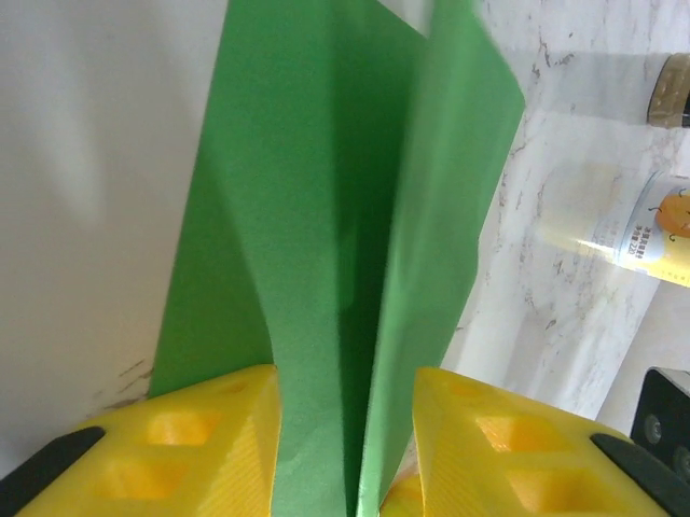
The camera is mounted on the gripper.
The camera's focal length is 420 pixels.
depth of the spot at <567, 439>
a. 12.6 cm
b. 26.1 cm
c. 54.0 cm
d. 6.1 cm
d.
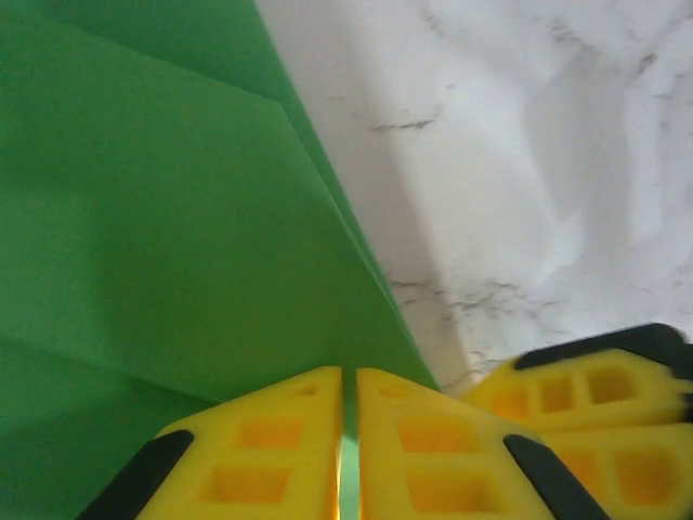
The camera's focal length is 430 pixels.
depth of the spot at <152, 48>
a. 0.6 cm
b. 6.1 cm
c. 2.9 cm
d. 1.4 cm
b.
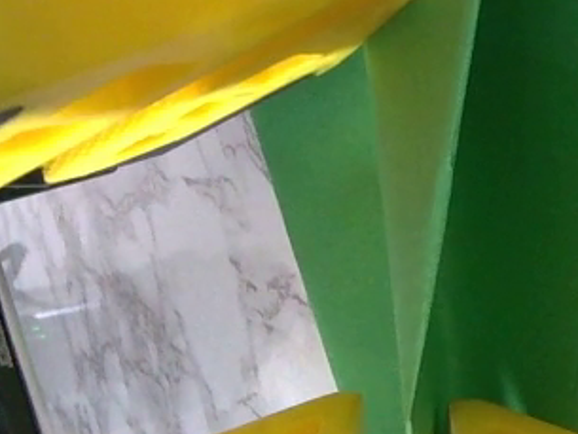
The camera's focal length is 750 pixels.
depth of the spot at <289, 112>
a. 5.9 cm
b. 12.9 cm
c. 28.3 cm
b.
